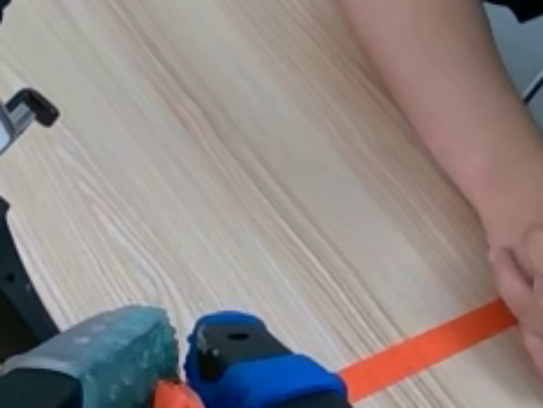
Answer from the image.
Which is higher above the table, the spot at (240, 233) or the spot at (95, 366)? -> It's the spot at (95, 366).
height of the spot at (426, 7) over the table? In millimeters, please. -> Its height is 60mm.
